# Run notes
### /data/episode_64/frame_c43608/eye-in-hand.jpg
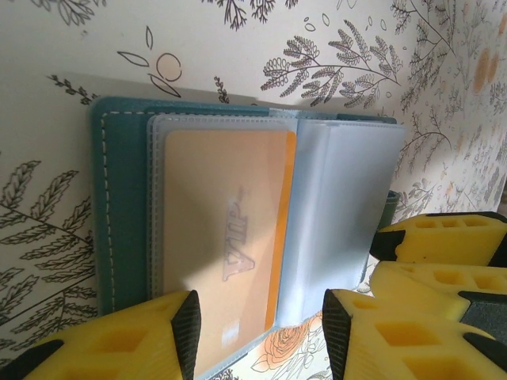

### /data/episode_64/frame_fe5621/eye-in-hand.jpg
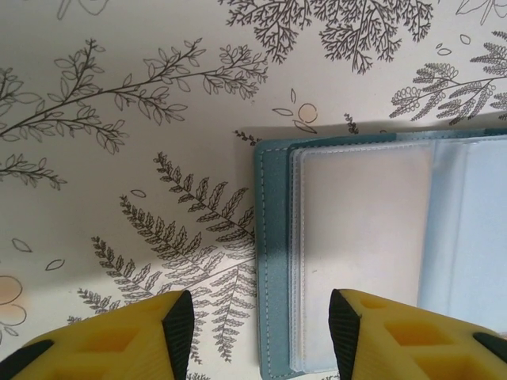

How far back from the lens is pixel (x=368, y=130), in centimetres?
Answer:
12.2 cm
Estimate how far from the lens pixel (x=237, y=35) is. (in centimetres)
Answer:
10.4 cm
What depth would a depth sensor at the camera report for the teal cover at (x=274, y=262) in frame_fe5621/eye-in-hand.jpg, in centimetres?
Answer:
11.8 cm
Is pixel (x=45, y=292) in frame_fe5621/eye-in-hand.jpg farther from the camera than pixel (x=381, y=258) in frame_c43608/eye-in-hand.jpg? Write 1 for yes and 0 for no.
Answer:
0
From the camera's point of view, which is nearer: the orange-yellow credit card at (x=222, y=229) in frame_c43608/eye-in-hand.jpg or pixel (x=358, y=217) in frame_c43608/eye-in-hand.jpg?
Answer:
the orange-yellow credit card at (x=222, y=229) in frame_c43608/eye-in-hand.jpg
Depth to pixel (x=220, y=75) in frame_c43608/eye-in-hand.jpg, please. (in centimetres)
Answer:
9.5 cm
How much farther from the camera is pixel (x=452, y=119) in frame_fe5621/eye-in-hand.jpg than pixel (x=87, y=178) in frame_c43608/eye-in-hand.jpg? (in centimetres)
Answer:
5.3 cm
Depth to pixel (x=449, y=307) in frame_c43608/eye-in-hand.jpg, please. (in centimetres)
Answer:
11.1 cm
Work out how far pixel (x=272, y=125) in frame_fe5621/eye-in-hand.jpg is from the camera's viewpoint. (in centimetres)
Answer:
11.4 cm
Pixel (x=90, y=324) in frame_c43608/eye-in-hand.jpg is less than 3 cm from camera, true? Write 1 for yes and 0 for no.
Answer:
0
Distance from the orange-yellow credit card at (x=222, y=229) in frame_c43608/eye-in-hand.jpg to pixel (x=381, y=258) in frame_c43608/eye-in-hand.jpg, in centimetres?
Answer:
11.3 cm
